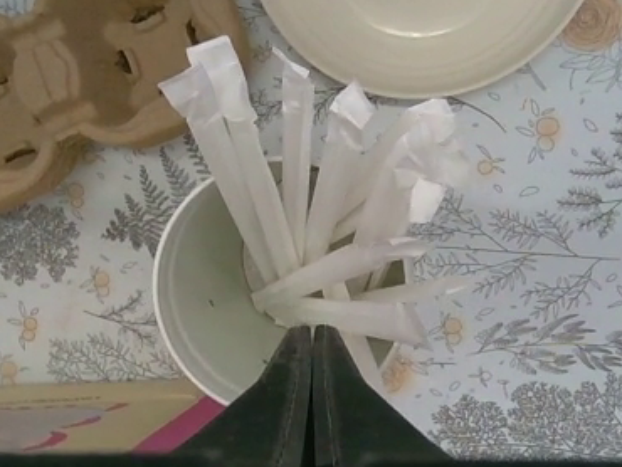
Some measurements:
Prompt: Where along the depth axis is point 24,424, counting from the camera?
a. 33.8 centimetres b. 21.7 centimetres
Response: a. 33.8 centimetres

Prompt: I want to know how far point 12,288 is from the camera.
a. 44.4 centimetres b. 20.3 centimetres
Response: a. 44.4 centimetres

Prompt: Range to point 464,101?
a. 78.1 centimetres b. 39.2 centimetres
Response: b. 39.2 centimetres

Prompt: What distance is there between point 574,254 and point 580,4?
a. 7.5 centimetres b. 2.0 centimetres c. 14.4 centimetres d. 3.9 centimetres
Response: c. 14.4 centimetres

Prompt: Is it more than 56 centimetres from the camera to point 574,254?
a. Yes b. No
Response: b. No

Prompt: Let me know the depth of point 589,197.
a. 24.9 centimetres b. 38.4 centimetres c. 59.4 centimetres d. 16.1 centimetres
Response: b. 38.4 centimetres

